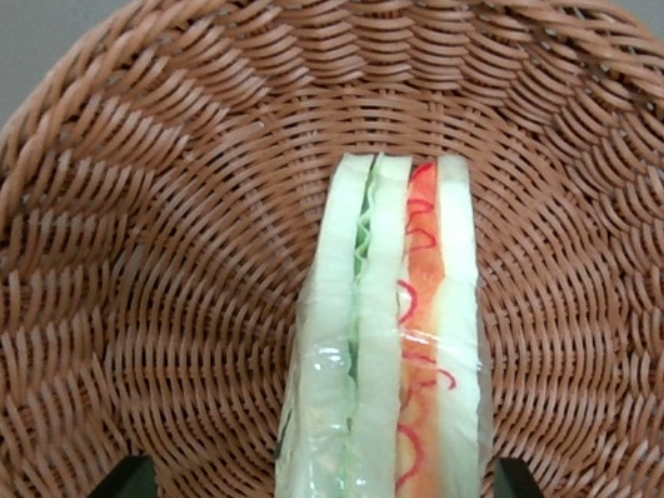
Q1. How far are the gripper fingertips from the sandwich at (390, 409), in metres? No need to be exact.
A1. roughly 0.03 metres

